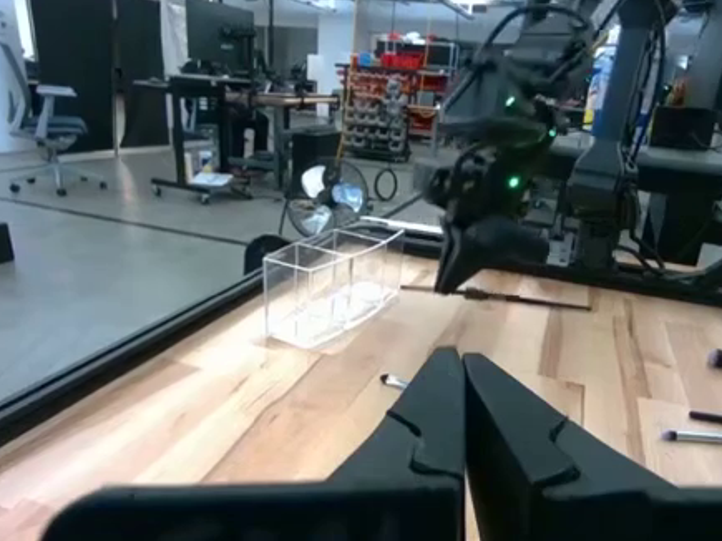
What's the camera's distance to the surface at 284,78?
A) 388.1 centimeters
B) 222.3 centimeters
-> A
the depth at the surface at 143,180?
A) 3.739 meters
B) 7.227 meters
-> A
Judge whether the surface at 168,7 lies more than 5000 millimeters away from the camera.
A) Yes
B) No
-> B
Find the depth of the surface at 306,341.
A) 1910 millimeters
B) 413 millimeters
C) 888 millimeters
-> B
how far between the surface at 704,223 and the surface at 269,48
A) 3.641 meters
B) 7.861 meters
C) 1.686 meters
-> A
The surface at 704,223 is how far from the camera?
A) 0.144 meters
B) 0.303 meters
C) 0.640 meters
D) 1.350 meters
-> C
